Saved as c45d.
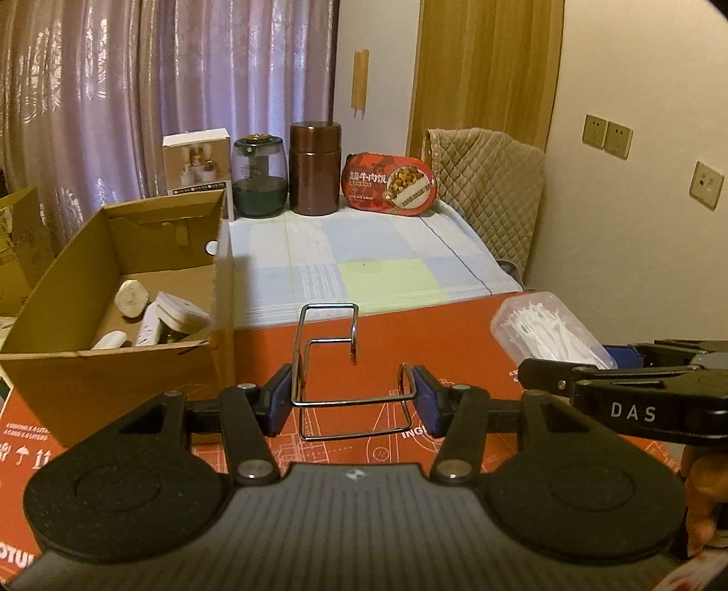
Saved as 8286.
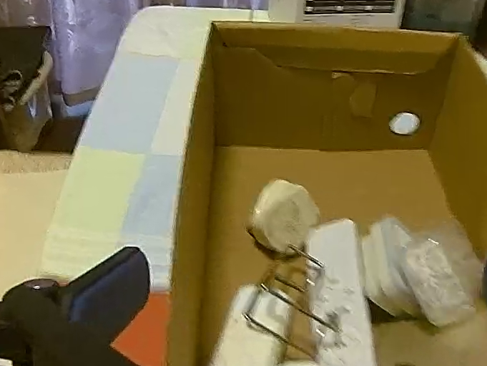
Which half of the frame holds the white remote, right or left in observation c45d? left
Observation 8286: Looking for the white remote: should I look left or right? right
